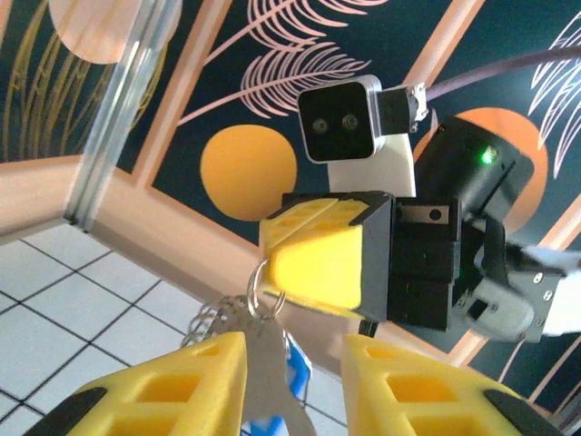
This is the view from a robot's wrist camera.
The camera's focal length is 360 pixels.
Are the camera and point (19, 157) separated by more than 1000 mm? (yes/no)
no
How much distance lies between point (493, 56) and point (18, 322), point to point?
754 mm
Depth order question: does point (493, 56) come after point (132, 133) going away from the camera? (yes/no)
no
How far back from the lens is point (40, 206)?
603 mm
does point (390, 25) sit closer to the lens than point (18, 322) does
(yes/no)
no
